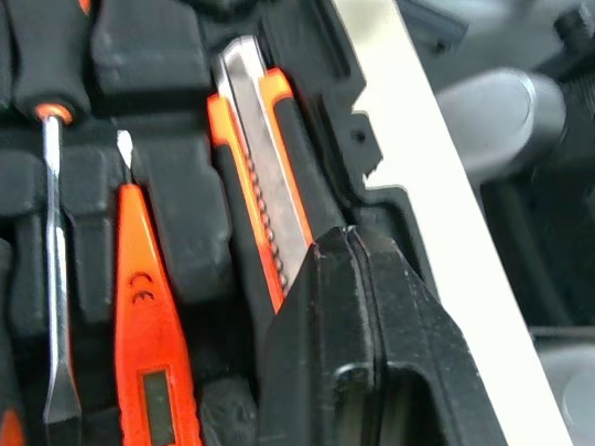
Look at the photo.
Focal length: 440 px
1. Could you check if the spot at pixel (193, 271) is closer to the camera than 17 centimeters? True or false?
True.
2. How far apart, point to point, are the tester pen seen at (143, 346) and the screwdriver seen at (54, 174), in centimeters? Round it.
~5 centimeters.
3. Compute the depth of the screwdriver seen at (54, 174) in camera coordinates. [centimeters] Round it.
~12 centimeters.
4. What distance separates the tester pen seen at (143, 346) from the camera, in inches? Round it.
~4 inches.
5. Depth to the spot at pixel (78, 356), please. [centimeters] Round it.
~11 centimeters.
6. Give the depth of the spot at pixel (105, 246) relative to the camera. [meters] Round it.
~0.12 meters.
